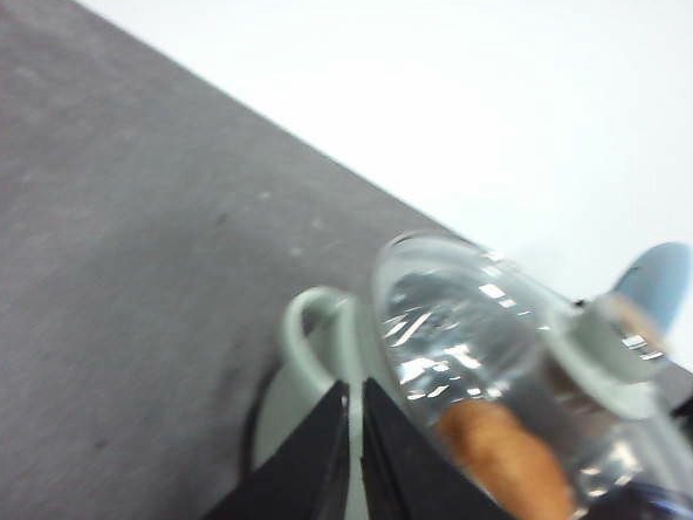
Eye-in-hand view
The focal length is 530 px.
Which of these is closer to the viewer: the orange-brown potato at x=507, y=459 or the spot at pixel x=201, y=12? The orange-brown potato at x=507, y=459
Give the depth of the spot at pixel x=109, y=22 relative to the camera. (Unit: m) Approx. 0.685 m
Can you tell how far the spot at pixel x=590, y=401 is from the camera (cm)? Approx. 25.5 cm
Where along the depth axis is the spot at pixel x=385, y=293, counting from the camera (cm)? Approx. 28.4 cm
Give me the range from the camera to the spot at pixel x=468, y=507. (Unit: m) Approx. 0.074 m
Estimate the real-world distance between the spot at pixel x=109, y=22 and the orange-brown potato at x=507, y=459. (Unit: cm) Approx. 68.6 cm
